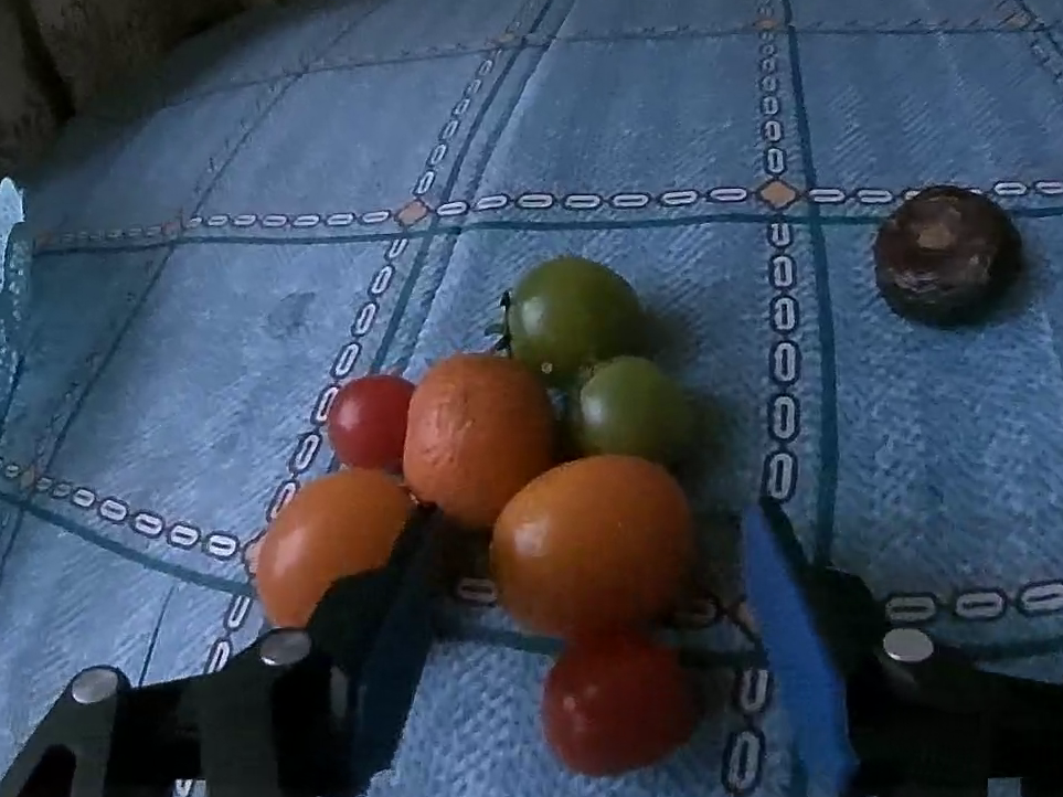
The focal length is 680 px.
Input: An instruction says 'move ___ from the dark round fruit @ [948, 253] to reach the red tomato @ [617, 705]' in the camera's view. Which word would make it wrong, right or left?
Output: Right.
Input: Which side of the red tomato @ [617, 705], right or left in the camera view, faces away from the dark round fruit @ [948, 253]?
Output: Left.
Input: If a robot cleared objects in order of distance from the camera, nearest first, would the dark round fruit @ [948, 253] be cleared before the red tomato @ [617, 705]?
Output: No.
